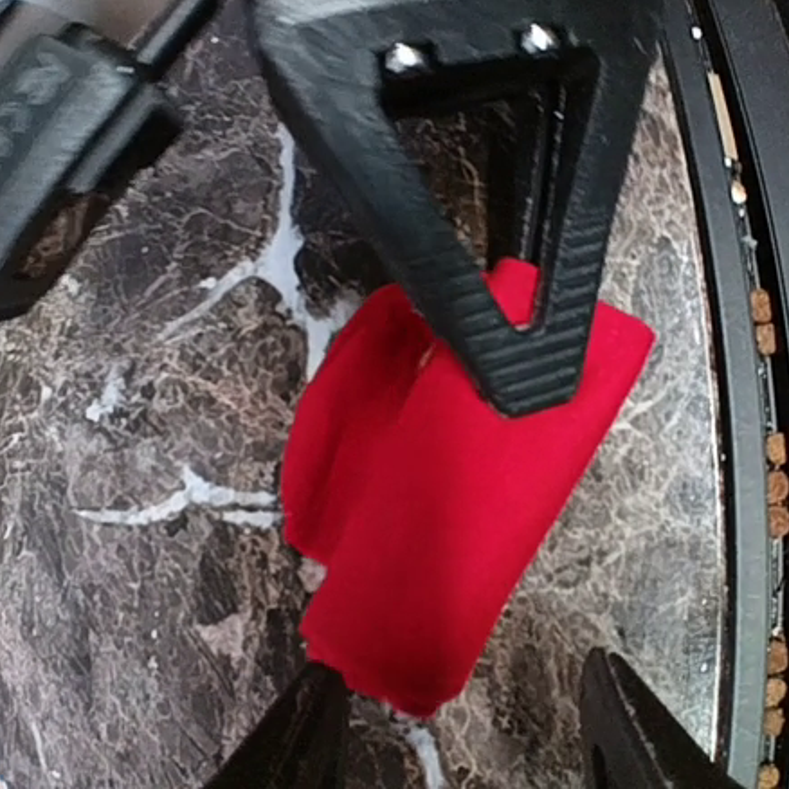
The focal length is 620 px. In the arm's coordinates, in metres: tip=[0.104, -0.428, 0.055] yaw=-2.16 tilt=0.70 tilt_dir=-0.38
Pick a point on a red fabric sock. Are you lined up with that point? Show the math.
Red fabric sock: pixel (426, 496)
Where the gripper would land if lowered straight down: (472, 667)
Error right in the picture ≈ -0.008 m
Error up in the picture ≈ 0.031 m
Picture right, in the arm's axes = (cos(yaw), sin(yaw)) = (cos(-2.16), sin(-2.16)) = (-0.556, -0.831)
Picture up, in the arm's axes = (-sin(yaw), cos(yaw)) = (0.831, -0.556)
Move = error right × picture right + error up × picture up = -0.008 × (-0.556, -0.831) + 0.031 × (0.831, -0.556) = (0.030, -0.011) m
Target = tip + move = (0.104, -0.428) + (0.030, -0.011) = (0.134, -0.439) m
Distance to move = √(0.030² + (-0.011)²) = 0.032 m
Lined up (within 0.02 m)? 0.032 ≥ 0.02, so no
